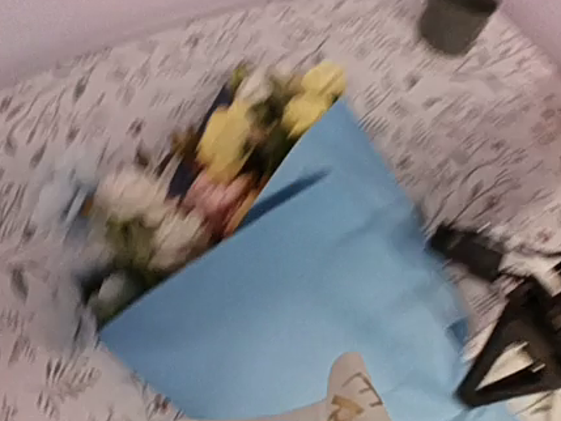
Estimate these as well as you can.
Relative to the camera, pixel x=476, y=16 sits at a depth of 51 cm.
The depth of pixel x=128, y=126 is 47 cm.
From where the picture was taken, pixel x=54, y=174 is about 43 cm away.
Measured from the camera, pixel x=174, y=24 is 54 cm away.
